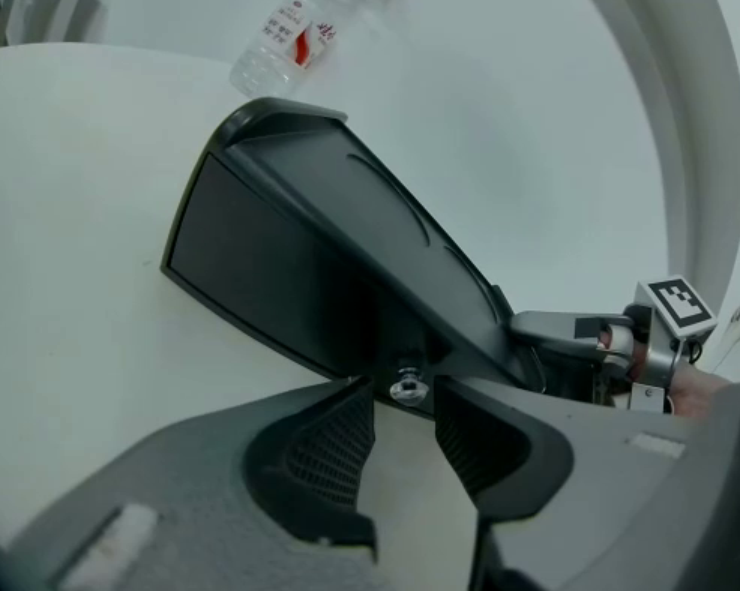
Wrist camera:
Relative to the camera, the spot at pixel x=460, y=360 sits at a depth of 0.11 metres.
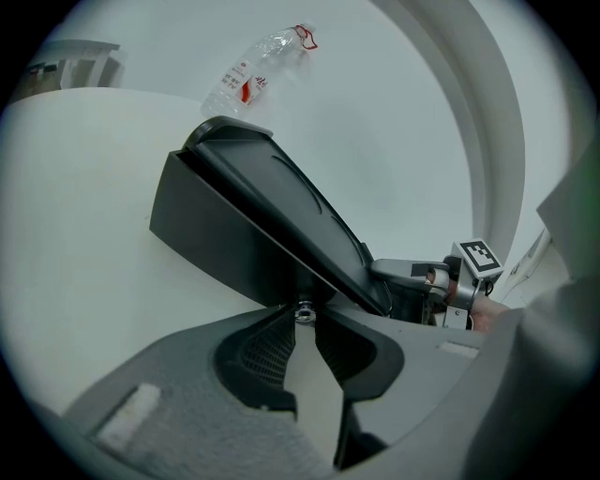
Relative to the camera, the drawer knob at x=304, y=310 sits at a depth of 0.10 metres.
